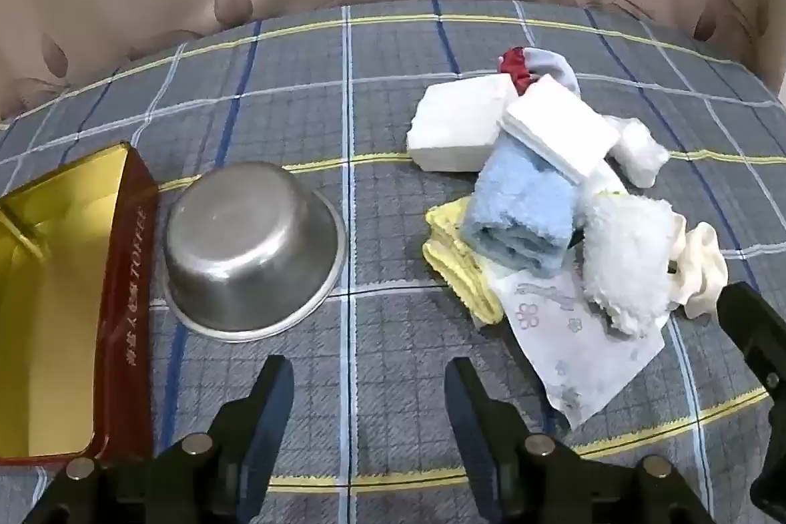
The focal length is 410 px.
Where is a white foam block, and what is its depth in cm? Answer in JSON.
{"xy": [546, 118], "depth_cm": 19.9}
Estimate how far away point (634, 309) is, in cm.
17.5
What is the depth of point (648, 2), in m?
0.392
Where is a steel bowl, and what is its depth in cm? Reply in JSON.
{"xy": [253, 244], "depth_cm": 21.2}
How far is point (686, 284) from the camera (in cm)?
18.5
